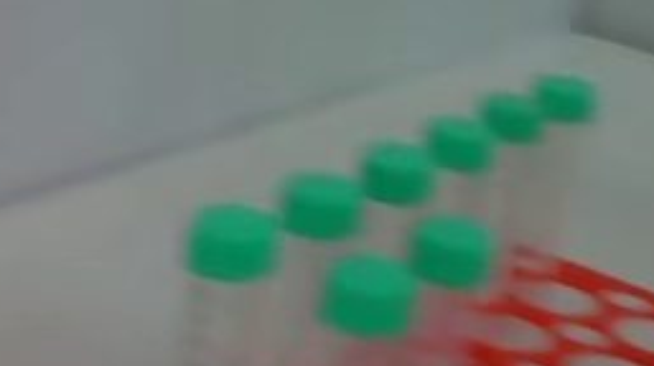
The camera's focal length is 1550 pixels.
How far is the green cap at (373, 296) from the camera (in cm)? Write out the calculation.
Actual size ≈ 1.9 cm
Edges: (328, 289), (415, 304)
Size in the image = √((415 − 328)² + (304 − 289)²) = 88 px
Depth = focal length × actual size ÷ size in the image = 1550 × 1.9 ÷ 88 = 33.5 cm
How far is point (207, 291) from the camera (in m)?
0.352
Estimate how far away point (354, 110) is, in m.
0.812
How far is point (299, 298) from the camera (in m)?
0.383
